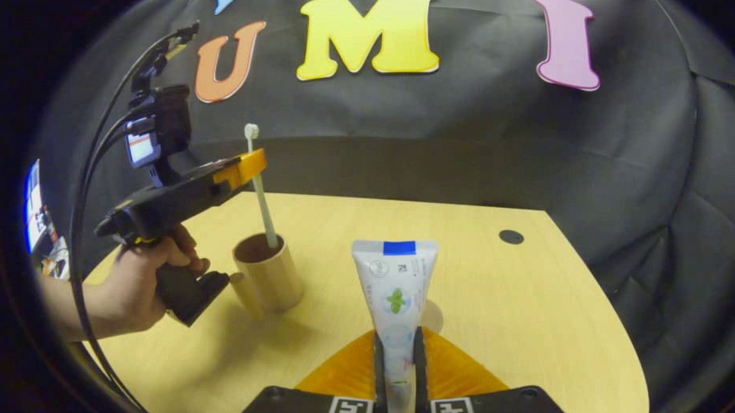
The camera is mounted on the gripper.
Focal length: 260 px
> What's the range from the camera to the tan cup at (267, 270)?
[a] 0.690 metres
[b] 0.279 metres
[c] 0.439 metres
b
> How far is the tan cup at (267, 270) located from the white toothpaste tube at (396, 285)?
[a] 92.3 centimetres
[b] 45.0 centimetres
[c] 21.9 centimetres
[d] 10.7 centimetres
c
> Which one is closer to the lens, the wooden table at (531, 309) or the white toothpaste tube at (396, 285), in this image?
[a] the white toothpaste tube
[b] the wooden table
a
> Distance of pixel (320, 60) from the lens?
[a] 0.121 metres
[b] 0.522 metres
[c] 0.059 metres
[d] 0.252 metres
b
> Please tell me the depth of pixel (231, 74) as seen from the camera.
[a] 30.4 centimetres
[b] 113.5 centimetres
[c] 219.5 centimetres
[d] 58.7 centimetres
d
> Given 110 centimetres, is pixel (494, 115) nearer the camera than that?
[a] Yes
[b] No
a
